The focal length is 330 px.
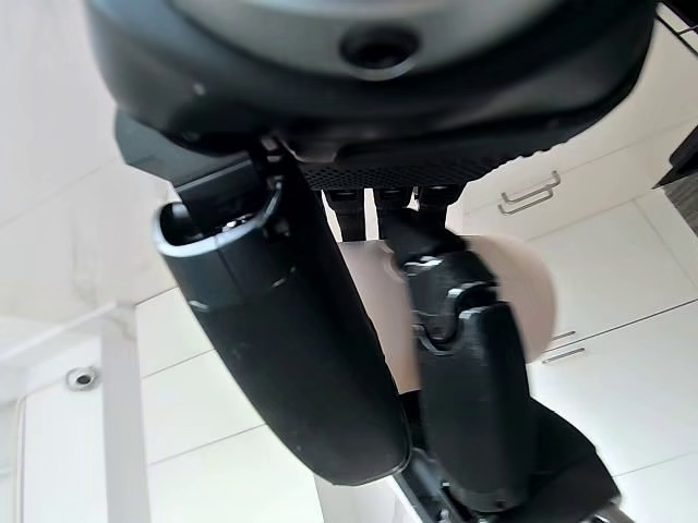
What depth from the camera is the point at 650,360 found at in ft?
3.077

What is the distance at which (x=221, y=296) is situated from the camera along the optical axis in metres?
0.060

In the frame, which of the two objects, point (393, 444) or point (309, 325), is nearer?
point (309, 325)

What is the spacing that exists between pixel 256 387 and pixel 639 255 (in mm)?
1311

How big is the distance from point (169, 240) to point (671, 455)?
4.326 feet

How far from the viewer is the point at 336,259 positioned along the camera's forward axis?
7.3cm

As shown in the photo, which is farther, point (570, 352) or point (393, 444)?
point (570, 352)

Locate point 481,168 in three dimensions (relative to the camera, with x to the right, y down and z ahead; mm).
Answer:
(29, -23, 72)

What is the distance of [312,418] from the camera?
0.250 ft

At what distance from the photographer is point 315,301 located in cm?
6.6

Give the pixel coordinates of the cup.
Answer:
(513, 295)

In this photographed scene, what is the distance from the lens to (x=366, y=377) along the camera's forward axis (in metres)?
0.081

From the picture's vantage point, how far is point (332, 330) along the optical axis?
2.76 inches

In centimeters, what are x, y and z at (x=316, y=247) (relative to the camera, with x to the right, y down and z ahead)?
(-0.6, -0.5, 6.6)

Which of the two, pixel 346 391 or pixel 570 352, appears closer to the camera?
pixel 346 391

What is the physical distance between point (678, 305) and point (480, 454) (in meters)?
1.233

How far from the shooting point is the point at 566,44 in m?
0.048
